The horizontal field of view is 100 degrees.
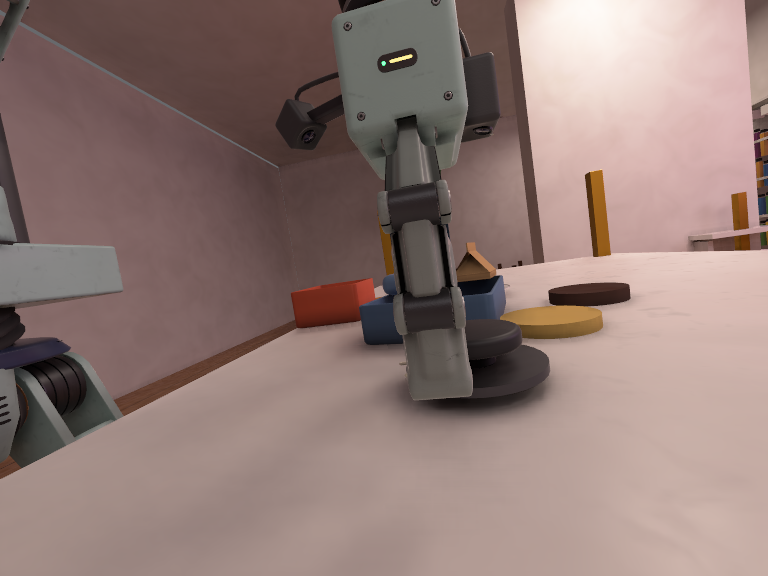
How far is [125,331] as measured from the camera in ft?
11.02

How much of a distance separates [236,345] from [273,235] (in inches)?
102.20

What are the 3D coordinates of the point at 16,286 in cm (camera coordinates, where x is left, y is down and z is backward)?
(47.4, -0.2, -41.5)

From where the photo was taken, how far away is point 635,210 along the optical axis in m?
2.83

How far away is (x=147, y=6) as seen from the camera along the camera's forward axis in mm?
2815

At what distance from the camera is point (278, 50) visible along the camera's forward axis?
3.60m

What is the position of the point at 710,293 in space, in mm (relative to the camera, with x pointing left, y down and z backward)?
(-403, 7, -397)

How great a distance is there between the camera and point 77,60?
325.4 centimetres

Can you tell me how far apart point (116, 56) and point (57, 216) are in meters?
1.81

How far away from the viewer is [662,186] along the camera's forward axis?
2.78m

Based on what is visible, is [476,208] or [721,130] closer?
[721,130]

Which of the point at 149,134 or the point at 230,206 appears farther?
the point at 230,206

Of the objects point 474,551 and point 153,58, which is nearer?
point 474,551

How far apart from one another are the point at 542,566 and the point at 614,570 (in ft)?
0.06

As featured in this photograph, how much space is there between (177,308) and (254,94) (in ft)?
9.91

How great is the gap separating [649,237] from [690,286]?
3.08 m

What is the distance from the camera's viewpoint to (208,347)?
4.48 metres

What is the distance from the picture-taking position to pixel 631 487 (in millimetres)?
120

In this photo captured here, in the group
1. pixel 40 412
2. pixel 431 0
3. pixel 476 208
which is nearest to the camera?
pixel 431 0

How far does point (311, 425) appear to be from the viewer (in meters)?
0.21

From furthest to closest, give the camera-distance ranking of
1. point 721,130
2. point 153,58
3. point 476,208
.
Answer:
point 476,208 > point 153,58 > point 721,130

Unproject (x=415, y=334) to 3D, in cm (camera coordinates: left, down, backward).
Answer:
(-1.2, 1.8, -12.7)

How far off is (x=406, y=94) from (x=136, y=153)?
488.6 centimetres
